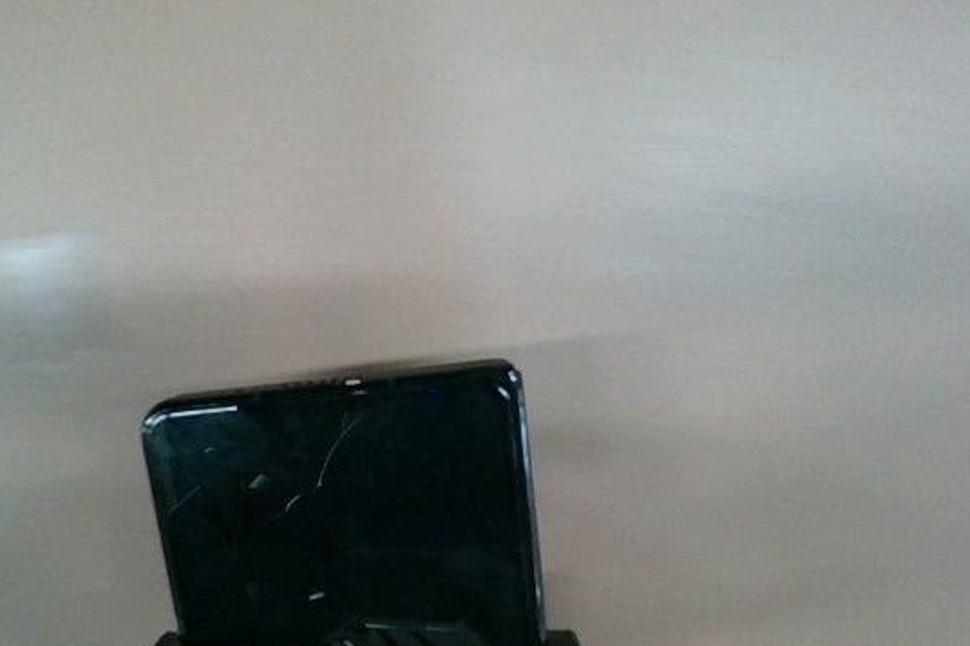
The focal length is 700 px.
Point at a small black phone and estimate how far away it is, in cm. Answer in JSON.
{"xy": [348, 518], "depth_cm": 12.9}
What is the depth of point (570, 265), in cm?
16.1
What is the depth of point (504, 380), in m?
0.126
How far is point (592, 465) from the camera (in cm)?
17.0
